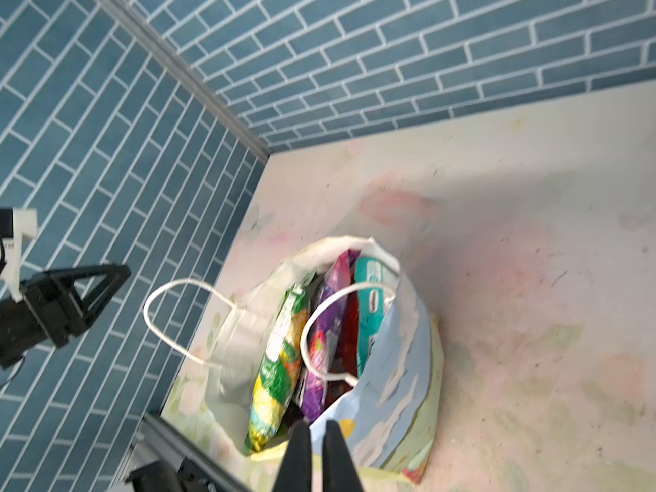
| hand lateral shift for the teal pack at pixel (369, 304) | 6.0 centimeters right |
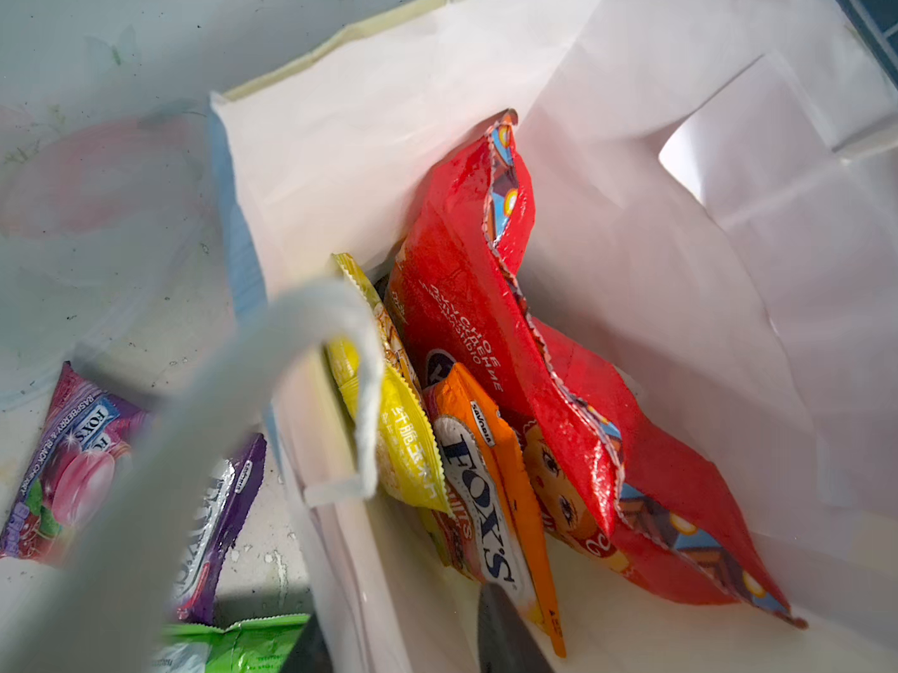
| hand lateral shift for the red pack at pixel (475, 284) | 2.5 centimeters right |
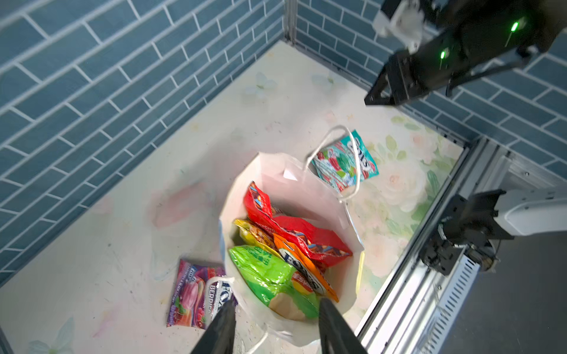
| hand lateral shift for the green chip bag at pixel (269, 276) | 0.7 centimeters left |
